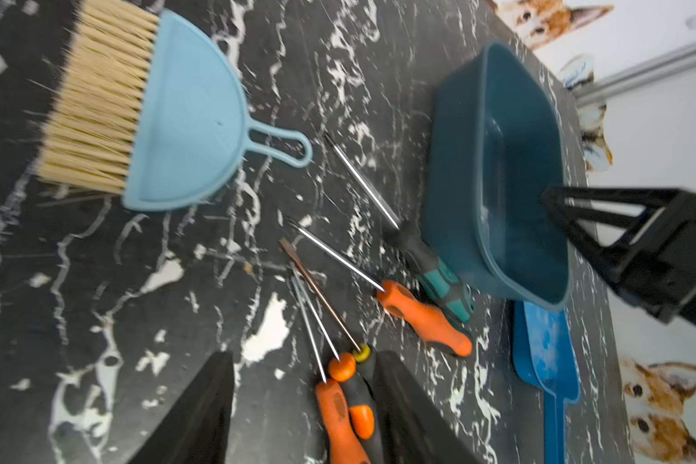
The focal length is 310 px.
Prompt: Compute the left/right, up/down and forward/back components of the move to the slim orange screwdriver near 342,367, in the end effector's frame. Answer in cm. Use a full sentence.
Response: It's 2.4 cm to the right, 10.5 cm down and 7.5 cm forward.

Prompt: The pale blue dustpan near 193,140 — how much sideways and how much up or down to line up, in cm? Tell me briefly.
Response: 7.1 cm to the left and 2.9 cm up.

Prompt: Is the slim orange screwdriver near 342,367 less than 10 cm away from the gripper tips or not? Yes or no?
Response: No.

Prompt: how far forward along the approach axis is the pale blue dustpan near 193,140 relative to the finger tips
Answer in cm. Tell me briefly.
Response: It's 12.5 cm.

